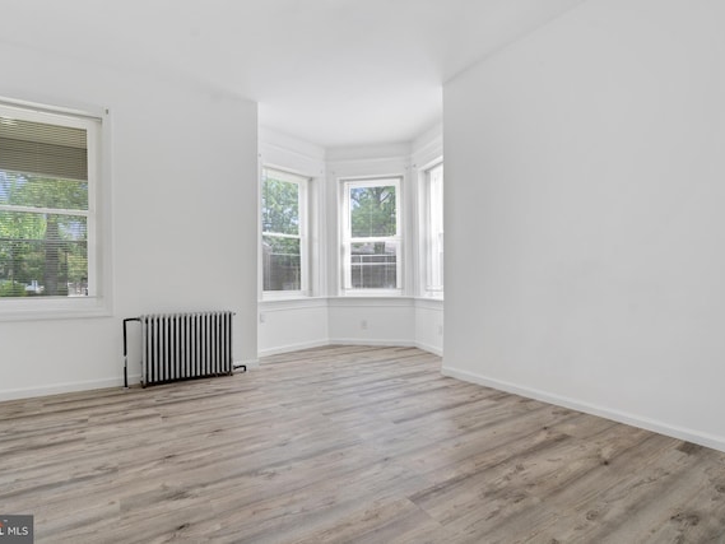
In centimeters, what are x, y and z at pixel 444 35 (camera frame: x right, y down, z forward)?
(65, -190, 320)

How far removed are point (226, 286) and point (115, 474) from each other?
7.79 ft

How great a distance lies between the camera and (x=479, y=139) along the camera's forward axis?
3.71m

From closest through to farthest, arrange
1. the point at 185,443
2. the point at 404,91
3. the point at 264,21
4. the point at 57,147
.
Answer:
the point at 185,443 → the point at 264,21 → the point at 57,147 → the point at 404,91

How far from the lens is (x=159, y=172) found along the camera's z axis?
149 inches

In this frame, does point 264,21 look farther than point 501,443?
Yes

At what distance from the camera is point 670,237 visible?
244 centimetres

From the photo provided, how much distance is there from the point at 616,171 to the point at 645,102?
434mm

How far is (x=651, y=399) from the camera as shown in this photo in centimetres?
255

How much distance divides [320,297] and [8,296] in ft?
11.2

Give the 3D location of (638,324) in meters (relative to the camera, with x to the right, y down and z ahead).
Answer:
(1.77, 0.34, 2.60)

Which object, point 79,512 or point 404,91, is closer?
point 79,512

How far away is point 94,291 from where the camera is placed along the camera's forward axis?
3.61m

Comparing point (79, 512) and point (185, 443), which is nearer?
point (79, 512)

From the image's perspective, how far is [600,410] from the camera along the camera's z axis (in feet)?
9.18

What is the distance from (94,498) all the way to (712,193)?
3.51 m

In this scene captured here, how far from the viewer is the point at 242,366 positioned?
4.21 meters

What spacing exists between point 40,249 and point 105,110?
1.37 metres

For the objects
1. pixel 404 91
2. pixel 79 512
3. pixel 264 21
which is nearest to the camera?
pixel 79 512

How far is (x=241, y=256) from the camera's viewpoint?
4246 mm

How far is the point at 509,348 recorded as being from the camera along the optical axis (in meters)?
3.44

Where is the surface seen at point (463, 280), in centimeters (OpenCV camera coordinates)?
(97, 9, 389)

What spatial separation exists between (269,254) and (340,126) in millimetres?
1895
